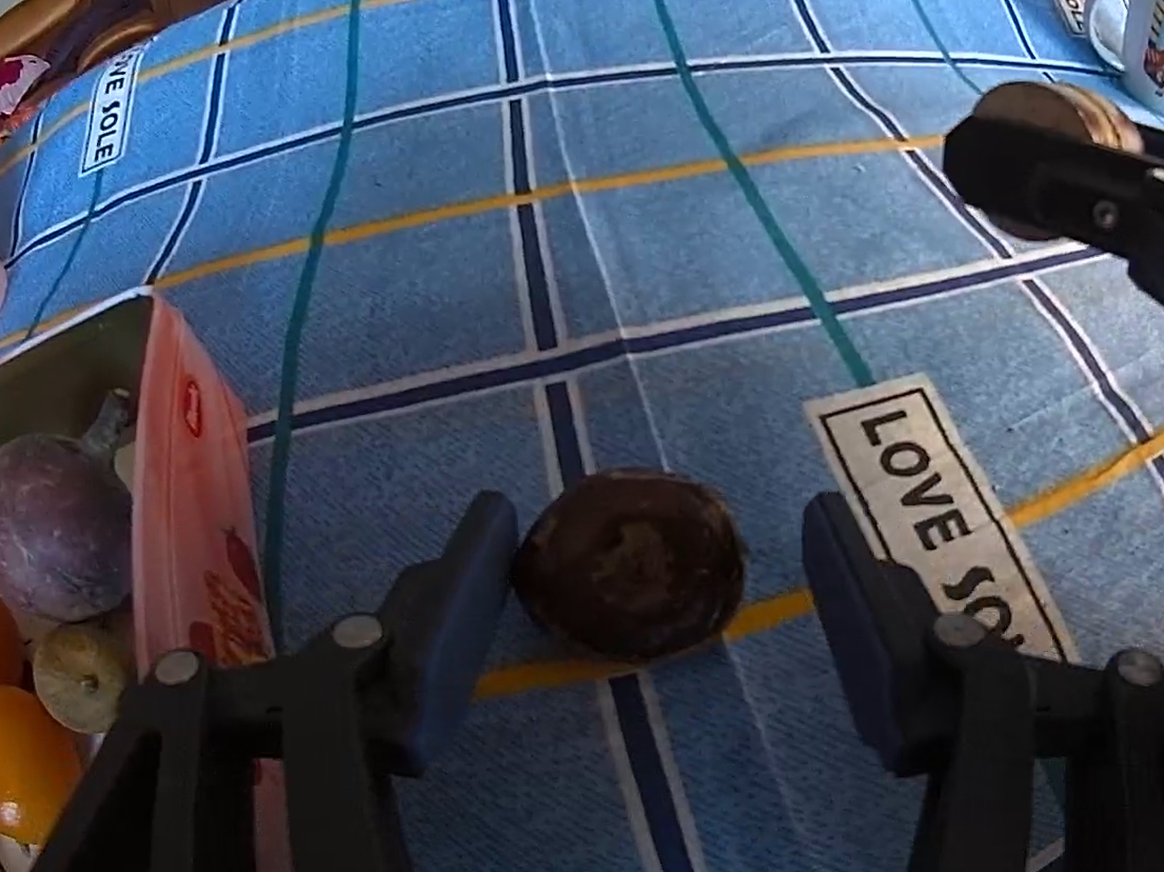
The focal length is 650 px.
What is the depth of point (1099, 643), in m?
0.110
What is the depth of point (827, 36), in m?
0.300
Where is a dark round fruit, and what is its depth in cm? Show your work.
Location: (633, 567)
Endpoints: (529, 534), (742, 595)
Span in the image = √((742 − 529)² + (595 − 534)²) = 222 px
Real span ≈ 4.0 cm
Depth = focal length × real span / span in the image = 650 × 4.0 / 222 = 11.7 cm
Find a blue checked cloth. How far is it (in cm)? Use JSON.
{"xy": [516, 210], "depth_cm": 21.4}
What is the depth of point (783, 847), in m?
0.088
